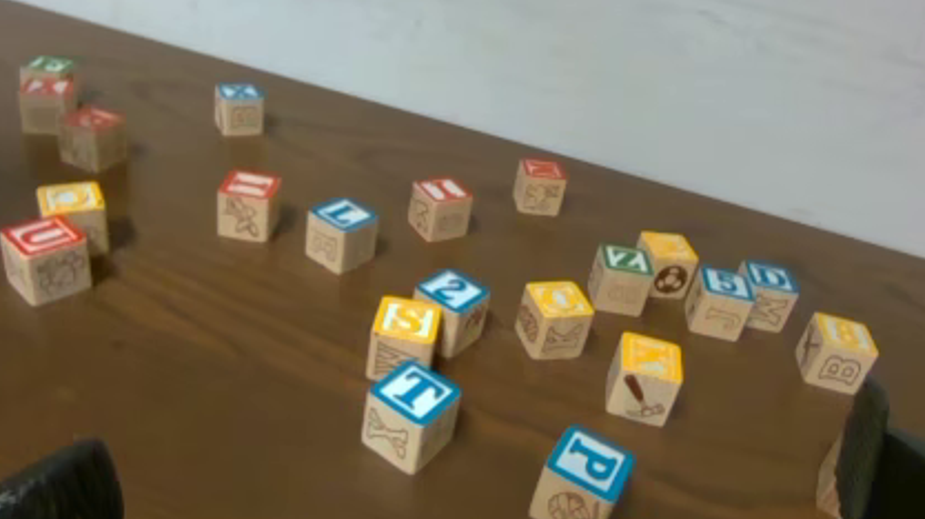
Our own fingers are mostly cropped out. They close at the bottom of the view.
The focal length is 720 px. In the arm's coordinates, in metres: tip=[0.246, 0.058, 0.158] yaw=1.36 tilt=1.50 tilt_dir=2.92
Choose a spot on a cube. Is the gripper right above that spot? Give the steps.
Cube: pixel (415, 398)
Where the gripper would land: below the image
Gap right in the image ≈ -0.006 m
Gap up in the image ≈ 0.166 m
Image right, in the arm's axes = (cos(yaw), sin(yaw)) = (cos(1.36), sin(1.36)) = (0.209, 0.978)
Image up, in the arm's axes = (-sin(yaw), cos(yaw)) = (-0.978, 0.209)
Move = gap right × image right + gap up × image up = -0.006 × (0.209, 0.978) + 0.166 × (-0.978, 0.209) = (-0.164, 0.029) m
Goal = tip + move = (0.246, 0.058) + (-0.164, 0.029) = (0.082, 0.087) m
Length of the move = √((-0.164)² + 0.029²) = 0.167 m
Lined up (within 0.02 m)? 0.167 ≥ 0.02, so no
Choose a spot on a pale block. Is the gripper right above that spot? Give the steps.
Pale block: pixel (839, 351)
Where the gripper would land: below the image
Gap right in the image ≈ 0.228 m
Gap up in the image ≈ 0.258 m
Image right, in the arm's axes = (cos(yaw), sin(yaw)) = (cos(1.36), sin(1.36)) = (0.209, 0.978)
Image up, in the arm's axes = (-sin(yaw), cos(yaw)) = (-0.978, 0.209)
Move = gap right × image right + gap up × image up = 0.228 × (0.209, 0.978) + 0.258 × (-0.978, 0.209) = (-0.205, 0.277) m
Goal = tip + move = (0.246, 0.058) + (-0.205, 0.277) = (0.041, 0.335) m
Length of the move = √((-0.205)² + 0.277²) = 0.345 m
Lined up (within 0.02 m)? 0.345 ≥ 0.02, so no
